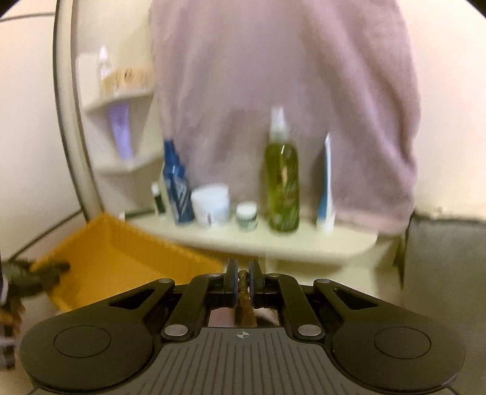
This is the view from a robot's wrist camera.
### Moving the tray at (121, 258) toward the green bottle at (282, 188): up or down, as seen in the picture?
up

### If the tray at (121, 258) stays put, which way does the green bottle at (282, 188) go to reach it, right or left?
left

### Moving the mauve towel at (273, 76) toward the blue spray bottle at (178, 194): is that a move to the left or to the right in this view?
left

### Versus the tray at (121, 258), is the mauve towel at (273, 76) closer or farther in camera depth?
closer

### The tray at (121, 258) is the goal: which vertical direction on screen gets the mauve towel at (273, 76) there?
down

### in the photo, does the tray at (121, 258) have to go down or up to get to the blue spray bottle at (178, 194)?
up

